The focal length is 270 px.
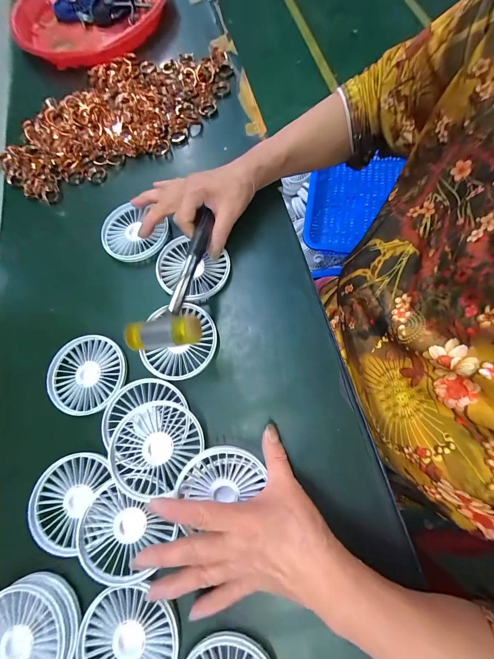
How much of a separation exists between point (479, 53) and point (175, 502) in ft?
1.233

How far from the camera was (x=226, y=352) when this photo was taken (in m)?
0.310

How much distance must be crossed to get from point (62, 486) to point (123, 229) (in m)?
0.304

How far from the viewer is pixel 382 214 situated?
9.56 inches

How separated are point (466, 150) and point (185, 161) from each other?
369 millimetres

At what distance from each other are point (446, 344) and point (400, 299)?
1.93 inches

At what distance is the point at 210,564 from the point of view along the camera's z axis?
22.2cm

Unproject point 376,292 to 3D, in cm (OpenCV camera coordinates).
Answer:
(10.8, -3.1, 22.5)

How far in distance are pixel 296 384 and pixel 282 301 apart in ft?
0.332

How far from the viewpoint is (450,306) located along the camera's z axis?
175 mm

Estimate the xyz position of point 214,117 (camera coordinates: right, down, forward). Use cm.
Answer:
(-4.9, -32.2, 41.0)

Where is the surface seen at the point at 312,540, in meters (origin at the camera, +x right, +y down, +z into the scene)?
(0.049, 0.158, 0.203)

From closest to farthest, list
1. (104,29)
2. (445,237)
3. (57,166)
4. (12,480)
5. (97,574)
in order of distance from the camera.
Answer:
(445,237), (97,574), (57,166), (104,29), (12,480)

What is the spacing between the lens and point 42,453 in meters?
0.737

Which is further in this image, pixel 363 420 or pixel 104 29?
pixel 104 29

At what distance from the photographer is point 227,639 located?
0.232 metres

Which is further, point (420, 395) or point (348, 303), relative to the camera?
point (348, 303)

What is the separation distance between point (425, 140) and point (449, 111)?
2.1cm

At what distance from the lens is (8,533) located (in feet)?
2.024

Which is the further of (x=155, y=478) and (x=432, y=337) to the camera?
(x=155, y=478)

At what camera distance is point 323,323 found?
0.314 meters

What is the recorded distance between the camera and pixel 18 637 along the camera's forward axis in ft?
0.783

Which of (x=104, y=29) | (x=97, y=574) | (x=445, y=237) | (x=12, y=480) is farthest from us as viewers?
(x=12, y=480)
